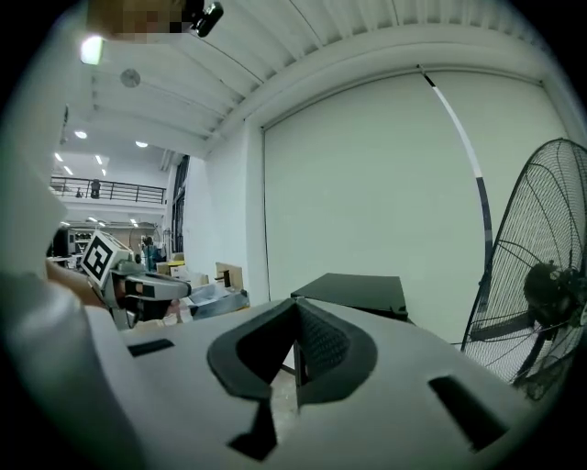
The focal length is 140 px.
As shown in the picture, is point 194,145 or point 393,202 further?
point 194,145

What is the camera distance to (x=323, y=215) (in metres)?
1.15

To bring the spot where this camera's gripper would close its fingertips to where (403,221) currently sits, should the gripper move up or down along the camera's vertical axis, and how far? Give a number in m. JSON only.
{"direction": "up", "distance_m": 0.126}

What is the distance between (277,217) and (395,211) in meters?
1.04

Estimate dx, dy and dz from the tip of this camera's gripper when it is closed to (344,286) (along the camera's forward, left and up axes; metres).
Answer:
(0.435, -0.222, -0.179)

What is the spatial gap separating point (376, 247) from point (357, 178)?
563 mm

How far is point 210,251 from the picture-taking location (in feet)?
5.28

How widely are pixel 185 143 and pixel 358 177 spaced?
2487mm

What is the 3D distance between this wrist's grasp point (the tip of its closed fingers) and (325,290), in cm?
46.3

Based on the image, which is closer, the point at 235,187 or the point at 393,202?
the point at 393,202

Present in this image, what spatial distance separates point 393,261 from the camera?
2.754 feet

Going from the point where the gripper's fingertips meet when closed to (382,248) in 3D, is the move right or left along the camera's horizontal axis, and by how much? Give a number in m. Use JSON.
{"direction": "right", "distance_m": 0.649}

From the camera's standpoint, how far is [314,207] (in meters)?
1.20

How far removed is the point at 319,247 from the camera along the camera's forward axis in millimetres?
1141

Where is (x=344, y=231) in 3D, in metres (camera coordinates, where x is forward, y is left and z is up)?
(1.048, -0.400, 0.001)

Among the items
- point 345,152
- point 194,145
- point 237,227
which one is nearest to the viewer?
point 345,152

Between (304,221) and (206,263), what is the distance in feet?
4.72

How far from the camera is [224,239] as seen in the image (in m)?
1.46

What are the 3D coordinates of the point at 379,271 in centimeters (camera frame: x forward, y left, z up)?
(88.6, -61.9, -28.4)

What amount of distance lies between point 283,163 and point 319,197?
598mm

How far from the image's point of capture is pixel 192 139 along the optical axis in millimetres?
1666

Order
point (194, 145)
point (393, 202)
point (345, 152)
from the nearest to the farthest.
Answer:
point (393, 202)
point (345, 152)
point (194, 145)

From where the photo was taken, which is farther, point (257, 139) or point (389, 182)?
point (257, 139)

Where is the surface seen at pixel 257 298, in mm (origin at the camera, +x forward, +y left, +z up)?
(1249, 352, -652)

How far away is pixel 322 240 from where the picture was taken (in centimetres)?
113.5

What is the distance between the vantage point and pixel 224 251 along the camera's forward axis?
144.1 centimetres

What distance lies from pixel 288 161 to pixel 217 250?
129.2 centimetres
